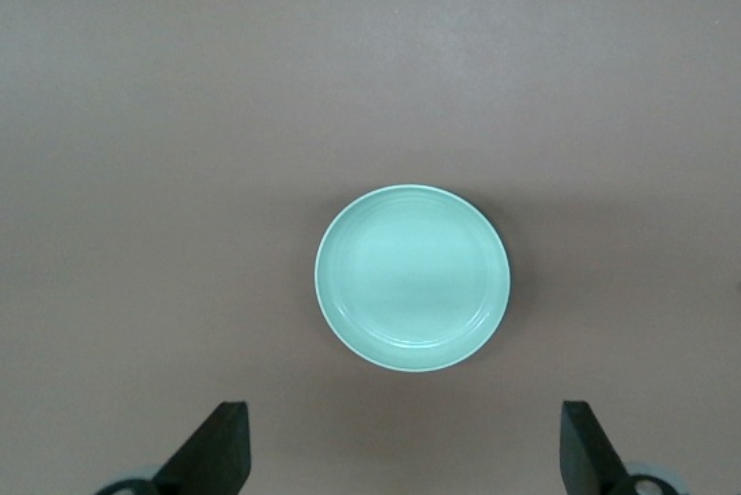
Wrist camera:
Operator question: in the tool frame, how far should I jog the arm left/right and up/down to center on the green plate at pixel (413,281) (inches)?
0.7 inches left; 1.7 inches down
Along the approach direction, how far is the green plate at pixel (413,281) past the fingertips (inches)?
15.3 inches
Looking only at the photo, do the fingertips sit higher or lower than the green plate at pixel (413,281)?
lower
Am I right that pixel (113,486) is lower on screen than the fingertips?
yes
